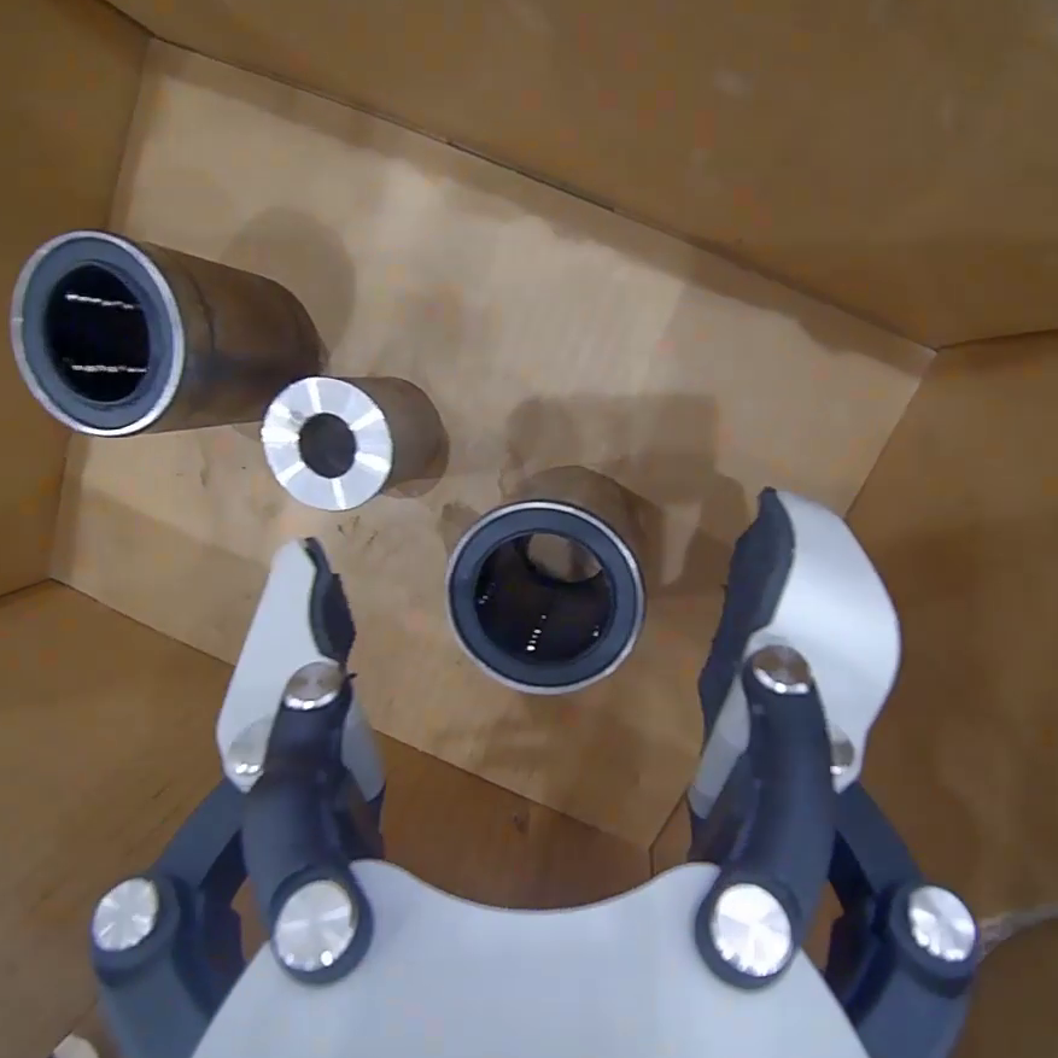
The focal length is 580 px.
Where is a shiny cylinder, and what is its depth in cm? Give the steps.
Pixel: (340, 445)
Endpoints: (330, 378), (374, 495)
Span in pixels = √((374 − 330)² + (495 − 378)²) = 125 px
Physical span ≈ 3.4 cm
Depth = focal length × physical span ÷ span in pixels = 580 × 3.4 ÷ 125 = 15.8 cm
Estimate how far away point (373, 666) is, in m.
0.234
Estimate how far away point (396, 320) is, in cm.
19.9
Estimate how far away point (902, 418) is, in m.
0.183
